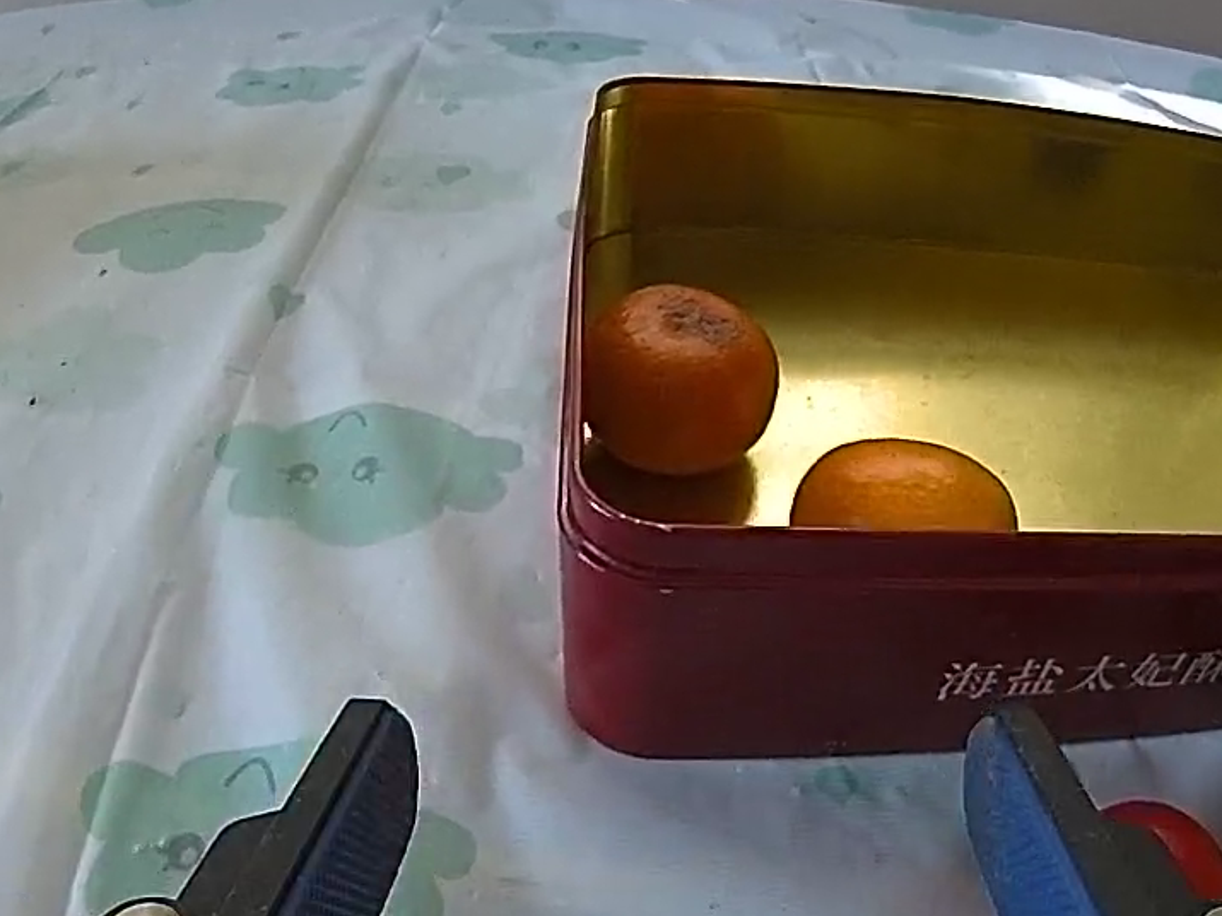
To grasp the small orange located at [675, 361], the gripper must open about 40 mm.
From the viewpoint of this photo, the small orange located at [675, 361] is 208 mm away.
